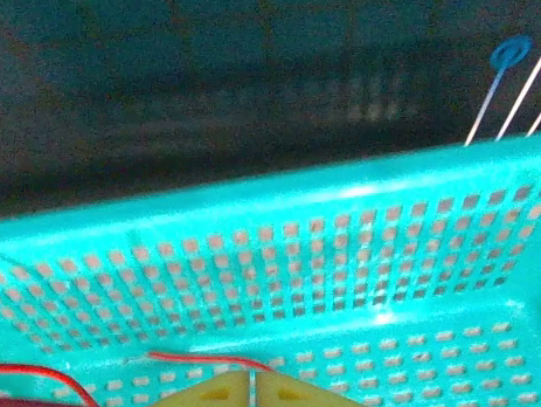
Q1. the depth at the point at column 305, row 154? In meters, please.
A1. 0.287 m

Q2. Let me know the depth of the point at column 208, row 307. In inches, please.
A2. 9.0 in

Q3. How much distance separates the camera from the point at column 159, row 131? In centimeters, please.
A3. 25.8 cm

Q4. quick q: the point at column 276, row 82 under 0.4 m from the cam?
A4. Yes

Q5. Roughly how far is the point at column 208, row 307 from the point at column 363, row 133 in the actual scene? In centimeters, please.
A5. 13.6 cm

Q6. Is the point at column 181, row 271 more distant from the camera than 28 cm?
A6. No

